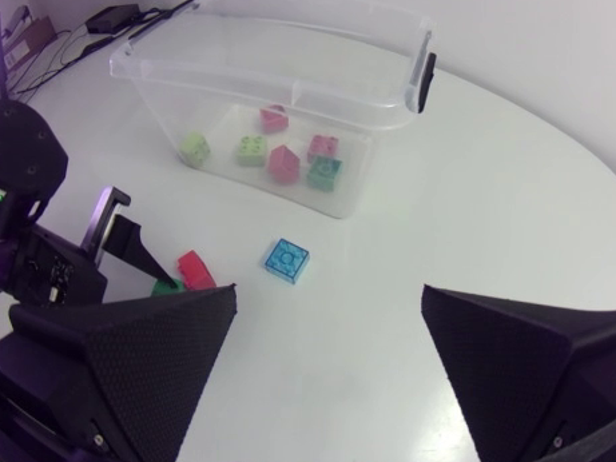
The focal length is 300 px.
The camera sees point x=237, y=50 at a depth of 34.7 cm.
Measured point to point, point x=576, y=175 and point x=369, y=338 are 44.6 cm apart.
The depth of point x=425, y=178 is 35.3 cm.
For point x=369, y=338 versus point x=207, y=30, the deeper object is point x=207, y=30.
